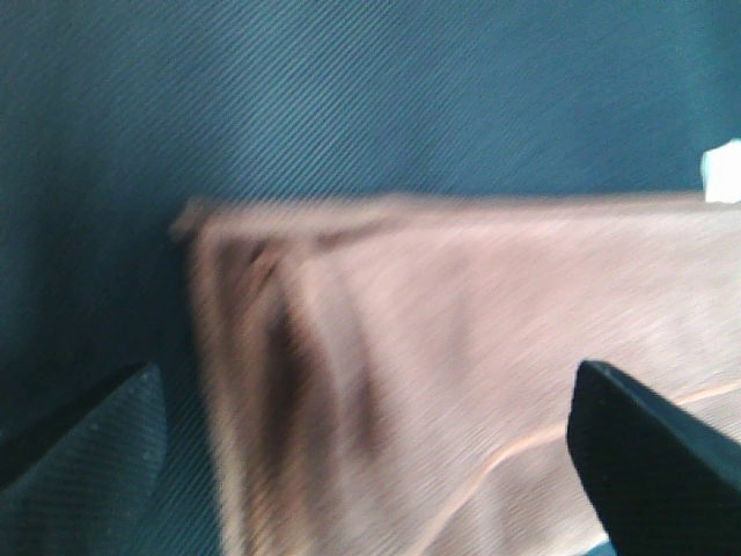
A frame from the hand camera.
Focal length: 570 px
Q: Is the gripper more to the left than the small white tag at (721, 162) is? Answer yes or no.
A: yes
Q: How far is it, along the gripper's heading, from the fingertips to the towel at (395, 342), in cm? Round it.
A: approx. 5 cm
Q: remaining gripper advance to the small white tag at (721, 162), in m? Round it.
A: approx. 0.16 m
